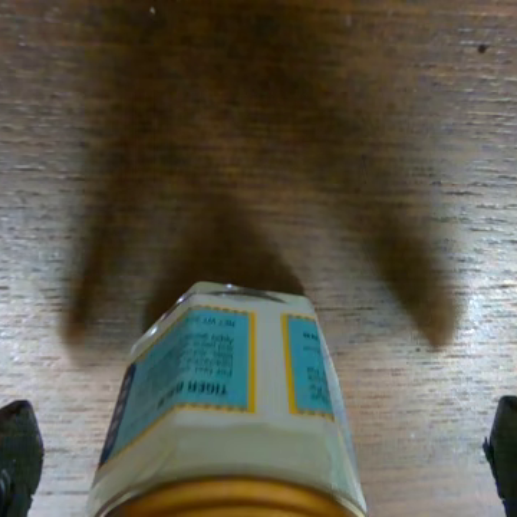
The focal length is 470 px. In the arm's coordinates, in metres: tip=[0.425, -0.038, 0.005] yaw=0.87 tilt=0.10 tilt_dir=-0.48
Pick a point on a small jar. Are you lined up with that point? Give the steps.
Small jar: at (229, 414)
Where the gripper would land: (264, 374)
Offset right in the image ≈ -0.005 m
Offset up in the image ≈ 0.027 m (as if seen from straight overhead; perspective puts the point's pixel below the landing spot)
Image right, in the arm's axes = (cos(yaw), sin(yaw)) = (cos(0.87), sin(0.87)) = (0.645, 0.764)
Image up, in the arm's axes = (-sin(yaw), cos(yaw)) = (-0.764, 0.645)
Move = offset right · image right + offset up · image up = -0.005 · (0.645, 0.764) + 0.027 · (-0.764, 0.645) = (-0.024, 0.014) m
Target = tip + move = (0.425, -0.038) + (-0.024, 0.014) = (0.401, -0.024) m
Length of the move = √((-0.024)² + 0.014²) = 0.028 m
Lined up (within 0.02 m)? 0.028 ≥ 0.02, so no
